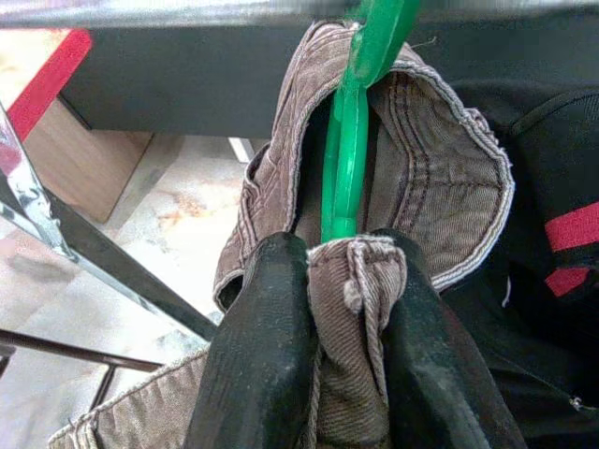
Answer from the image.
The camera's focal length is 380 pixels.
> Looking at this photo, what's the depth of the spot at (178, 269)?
~92.3 cm.
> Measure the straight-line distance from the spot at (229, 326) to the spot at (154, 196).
~106.4 cm.
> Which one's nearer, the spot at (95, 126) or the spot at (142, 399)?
The spot at (142, 399).
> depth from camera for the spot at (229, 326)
~6.1 cm.
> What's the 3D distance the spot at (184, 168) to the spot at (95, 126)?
~24.6 cm.
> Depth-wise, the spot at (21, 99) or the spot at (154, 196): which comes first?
The spot at (21, 99).
